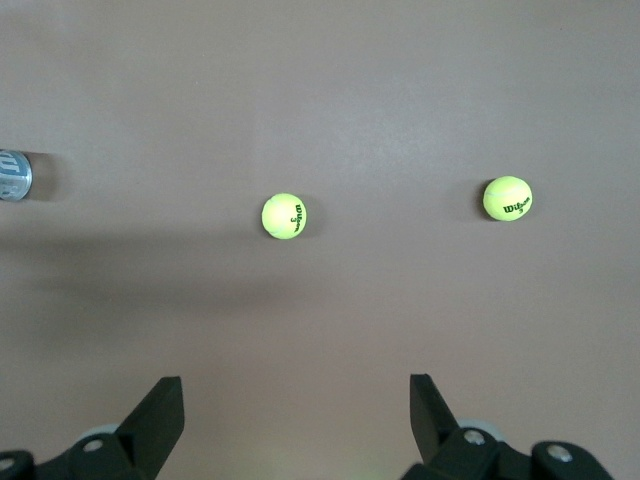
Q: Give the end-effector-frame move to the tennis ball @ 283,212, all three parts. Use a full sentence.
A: The displacement from the fingertips to the tennis ball @ 283,212 in the end-effector frame is 4.1 cm left, 5.5 cm up and 40.2 cm forward.
